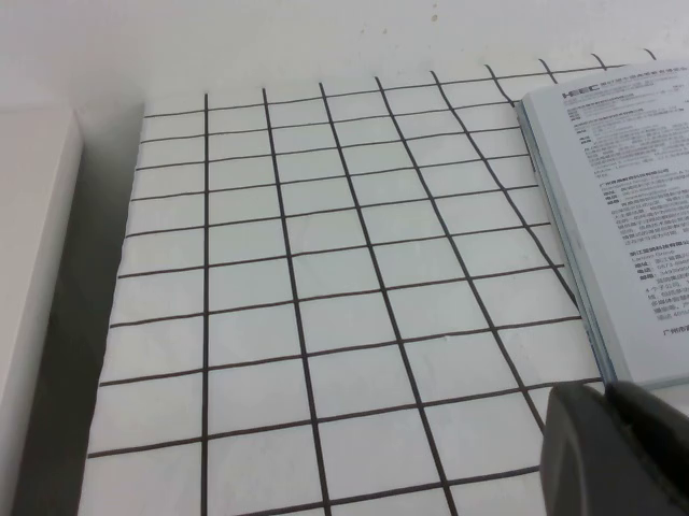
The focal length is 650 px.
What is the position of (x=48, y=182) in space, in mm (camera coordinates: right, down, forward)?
(-214, -62, 481)

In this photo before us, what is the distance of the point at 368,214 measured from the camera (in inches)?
17.27

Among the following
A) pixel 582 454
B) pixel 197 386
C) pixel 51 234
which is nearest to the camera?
pixel 582 454

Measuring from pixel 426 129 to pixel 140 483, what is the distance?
35.0 centimetres

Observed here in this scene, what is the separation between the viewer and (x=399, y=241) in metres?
0.416

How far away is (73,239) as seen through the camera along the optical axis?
630 mm

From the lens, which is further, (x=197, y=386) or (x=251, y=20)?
(x=251, y=20)

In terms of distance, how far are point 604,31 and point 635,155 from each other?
0.640 feet

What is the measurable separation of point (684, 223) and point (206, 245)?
0.933 feet

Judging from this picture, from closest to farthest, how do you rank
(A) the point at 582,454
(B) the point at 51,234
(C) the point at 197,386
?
(A) the point at 582,454
(C) the point at 197,386
(B) the point at 51,234

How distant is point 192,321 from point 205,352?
0.026 meters

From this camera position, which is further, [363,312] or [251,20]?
[251,20]

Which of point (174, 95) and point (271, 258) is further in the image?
point (174, 95)

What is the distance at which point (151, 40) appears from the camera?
52.5 cm

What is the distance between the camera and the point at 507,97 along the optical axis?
1.813 ft

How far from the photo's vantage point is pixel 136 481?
29.3 centimetres

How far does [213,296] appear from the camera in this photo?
1.254 feet

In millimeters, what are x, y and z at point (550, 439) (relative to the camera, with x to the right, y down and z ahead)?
(35, 29, 110)

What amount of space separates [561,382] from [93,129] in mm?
443

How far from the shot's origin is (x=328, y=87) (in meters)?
0.574

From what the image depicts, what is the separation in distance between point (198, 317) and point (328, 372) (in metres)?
0.086

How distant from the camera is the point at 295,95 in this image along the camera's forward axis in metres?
0.567

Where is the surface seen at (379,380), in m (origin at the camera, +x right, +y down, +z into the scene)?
(0.020, 0.058, 0.331)
